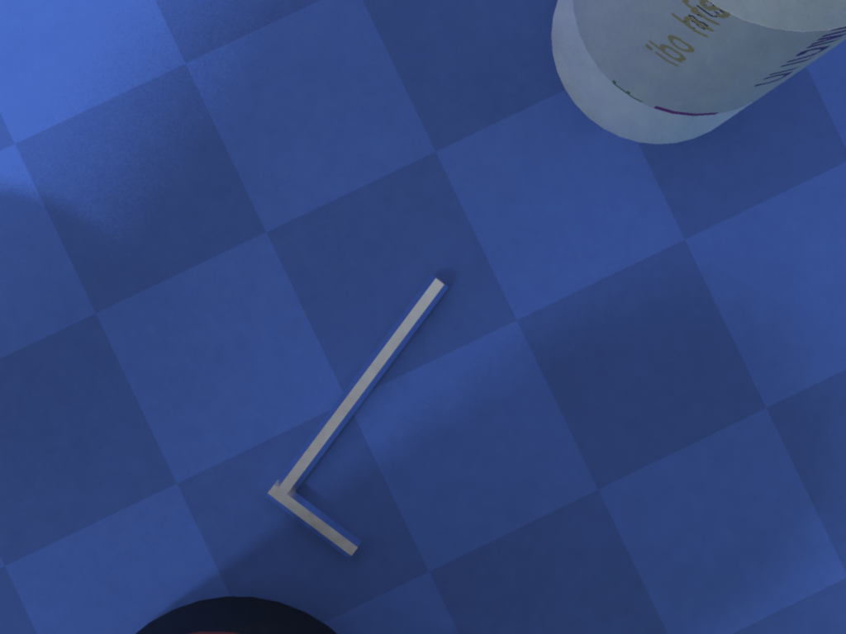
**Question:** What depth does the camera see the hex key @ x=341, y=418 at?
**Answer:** 30.7cm

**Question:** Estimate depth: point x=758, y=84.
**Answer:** 24.4cm

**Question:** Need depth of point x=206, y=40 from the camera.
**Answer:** 31.4cm

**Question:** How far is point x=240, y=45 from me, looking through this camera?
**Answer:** 31.4cm

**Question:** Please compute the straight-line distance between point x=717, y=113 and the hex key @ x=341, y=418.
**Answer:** 12.5cm

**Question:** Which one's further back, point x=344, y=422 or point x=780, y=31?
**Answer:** Point x=344, y=422

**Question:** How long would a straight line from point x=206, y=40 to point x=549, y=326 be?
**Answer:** 12.4cm

